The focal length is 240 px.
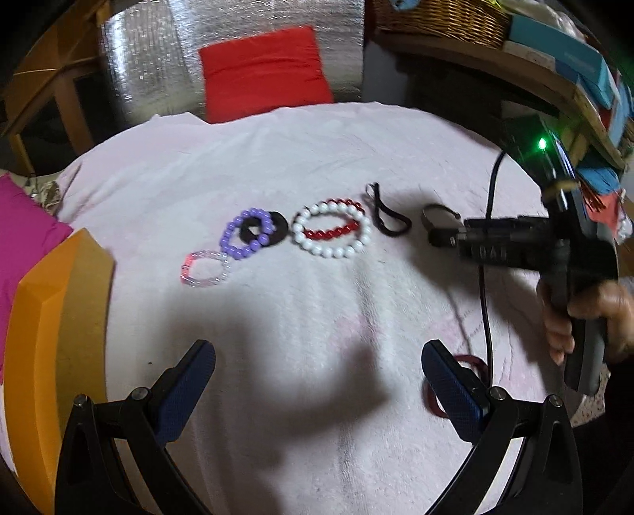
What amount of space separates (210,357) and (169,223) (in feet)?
0.77

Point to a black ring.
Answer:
(277, 228)

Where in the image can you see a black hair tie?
(386, 216)

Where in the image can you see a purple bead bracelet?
[247, 233]

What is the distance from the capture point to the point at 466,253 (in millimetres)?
147

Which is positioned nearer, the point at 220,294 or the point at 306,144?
the point at 220,294

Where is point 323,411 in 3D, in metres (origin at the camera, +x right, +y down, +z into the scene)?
(0.004, 0.091, 0.143)

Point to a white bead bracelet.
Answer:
(332, 231)

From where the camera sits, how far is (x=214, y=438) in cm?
13.1

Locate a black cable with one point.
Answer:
(483, 296)

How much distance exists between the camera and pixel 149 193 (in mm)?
324

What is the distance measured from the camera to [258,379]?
157 millimetres

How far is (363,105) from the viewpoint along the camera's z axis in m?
0.55

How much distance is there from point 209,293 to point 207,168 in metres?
0.24

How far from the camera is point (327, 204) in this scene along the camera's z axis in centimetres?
25.0

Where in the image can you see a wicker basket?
[440, 16]

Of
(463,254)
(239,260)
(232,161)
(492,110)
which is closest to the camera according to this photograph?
(463,254)

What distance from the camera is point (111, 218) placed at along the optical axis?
0.989ft

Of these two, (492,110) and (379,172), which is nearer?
(379,172)

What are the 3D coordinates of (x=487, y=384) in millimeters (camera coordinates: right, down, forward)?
(130, 85, 138)

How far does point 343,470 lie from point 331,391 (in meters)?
0.06

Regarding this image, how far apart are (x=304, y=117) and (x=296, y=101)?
0.23 metres

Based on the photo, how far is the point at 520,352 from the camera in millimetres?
149
